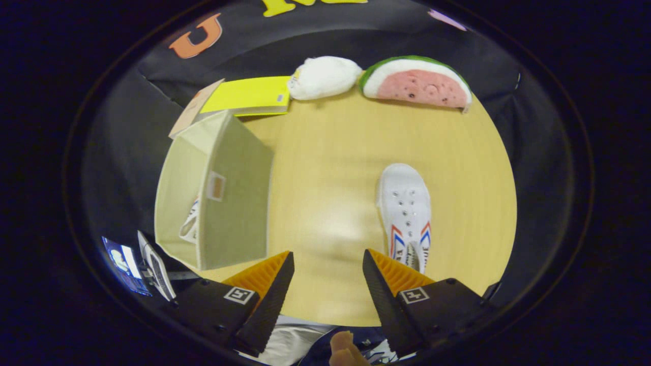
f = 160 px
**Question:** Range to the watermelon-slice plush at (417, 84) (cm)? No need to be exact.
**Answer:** 25 cm

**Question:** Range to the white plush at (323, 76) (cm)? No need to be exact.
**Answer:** 29 cm

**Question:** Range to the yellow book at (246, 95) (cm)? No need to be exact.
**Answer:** 34 cm

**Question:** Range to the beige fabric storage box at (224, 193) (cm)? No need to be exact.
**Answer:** 20 cm

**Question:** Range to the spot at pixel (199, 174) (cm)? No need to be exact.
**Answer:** 32 cm

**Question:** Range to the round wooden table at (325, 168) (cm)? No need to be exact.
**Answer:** 32 cm

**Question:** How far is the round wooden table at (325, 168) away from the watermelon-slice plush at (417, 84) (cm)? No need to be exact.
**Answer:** 30 cm

